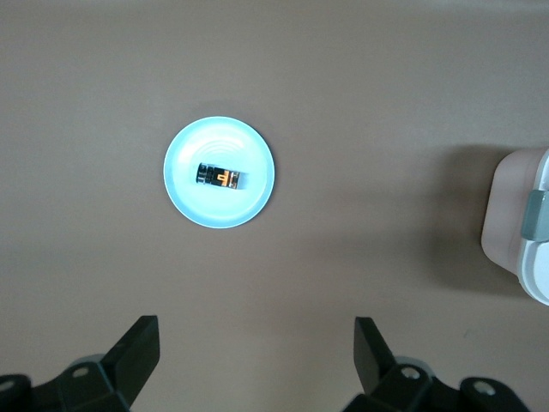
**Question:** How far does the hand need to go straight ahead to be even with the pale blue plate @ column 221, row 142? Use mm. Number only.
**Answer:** 407

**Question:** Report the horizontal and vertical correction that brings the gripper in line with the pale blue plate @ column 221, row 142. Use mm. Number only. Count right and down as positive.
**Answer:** [-83, -140]

